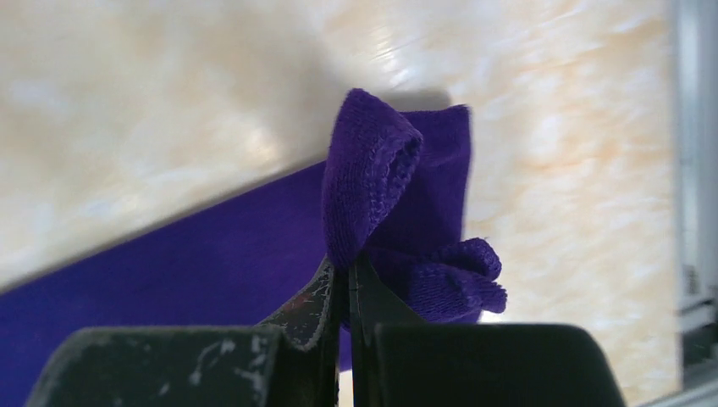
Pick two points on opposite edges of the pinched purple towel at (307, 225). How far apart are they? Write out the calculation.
Physical span ≈ 23.1 cm
Edges: (58, 270), (463, 197)
Span in pixels = √((463 − 58)² + (270 − 197)²) = 412 px
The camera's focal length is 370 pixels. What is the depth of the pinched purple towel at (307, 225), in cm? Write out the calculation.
Depth = focal length × physical span / span in pixels = 370 × 23.1 / 412 = 20.7 cm
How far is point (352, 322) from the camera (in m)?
0.08
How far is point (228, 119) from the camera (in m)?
0.18
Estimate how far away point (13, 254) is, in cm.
19.6
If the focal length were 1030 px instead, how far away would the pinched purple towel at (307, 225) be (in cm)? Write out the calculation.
Depth = focal length × physical span / span in pixels = 1030 × 23.1 / 412 = 57.8 cm
